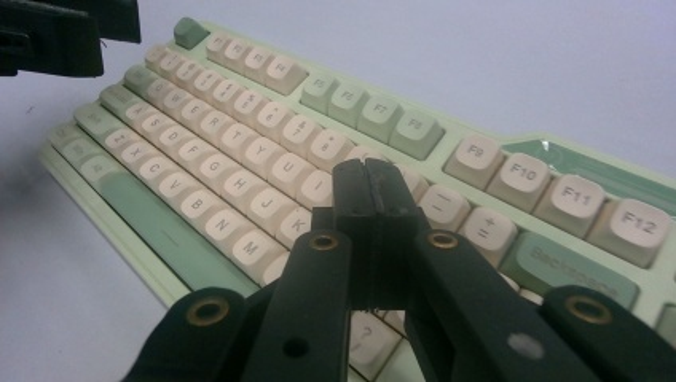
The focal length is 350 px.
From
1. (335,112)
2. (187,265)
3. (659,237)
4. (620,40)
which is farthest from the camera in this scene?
(620,40)

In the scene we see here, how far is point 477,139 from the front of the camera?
140mm

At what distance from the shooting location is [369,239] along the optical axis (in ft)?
0.269

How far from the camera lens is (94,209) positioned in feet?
0.577

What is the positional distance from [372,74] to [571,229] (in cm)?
15.7

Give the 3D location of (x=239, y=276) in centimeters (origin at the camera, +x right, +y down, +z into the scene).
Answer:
(-3.9, 3.4, 13.8)

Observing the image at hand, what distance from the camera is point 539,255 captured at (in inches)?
4.52

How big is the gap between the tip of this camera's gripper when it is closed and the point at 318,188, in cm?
4.1

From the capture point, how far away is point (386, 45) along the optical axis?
0.815ft

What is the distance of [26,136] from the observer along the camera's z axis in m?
0.255

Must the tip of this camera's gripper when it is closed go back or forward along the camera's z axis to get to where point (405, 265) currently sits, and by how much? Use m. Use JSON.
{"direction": "back", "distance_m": 0.030}

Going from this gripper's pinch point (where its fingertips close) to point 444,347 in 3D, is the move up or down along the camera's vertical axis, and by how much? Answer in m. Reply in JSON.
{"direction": "down", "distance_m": 0.024}

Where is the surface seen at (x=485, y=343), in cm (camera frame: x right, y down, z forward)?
(2.1, 2.1, 4.8)

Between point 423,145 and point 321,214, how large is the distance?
0.073m

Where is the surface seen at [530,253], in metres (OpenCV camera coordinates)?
(0.065, 0.021, 0.115)

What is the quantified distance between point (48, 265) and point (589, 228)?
0.258 meters

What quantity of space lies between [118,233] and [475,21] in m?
0.261

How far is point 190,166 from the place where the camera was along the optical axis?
17.3cm

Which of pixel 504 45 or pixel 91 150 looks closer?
pixel 91 150

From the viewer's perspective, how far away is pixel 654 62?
0.652ft

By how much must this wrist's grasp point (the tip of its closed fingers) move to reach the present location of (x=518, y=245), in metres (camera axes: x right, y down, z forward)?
(0.053, 0.012, 0.005)

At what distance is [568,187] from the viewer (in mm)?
122

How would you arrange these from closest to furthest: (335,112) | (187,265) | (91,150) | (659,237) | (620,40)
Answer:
(659,237), (187,265), (335,112), (91,150), (620,40)

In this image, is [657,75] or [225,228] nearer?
[225,228]

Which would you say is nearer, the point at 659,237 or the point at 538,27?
the point at 659,237

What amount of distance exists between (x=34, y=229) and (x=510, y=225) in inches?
10.05

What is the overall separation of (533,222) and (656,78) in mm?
145
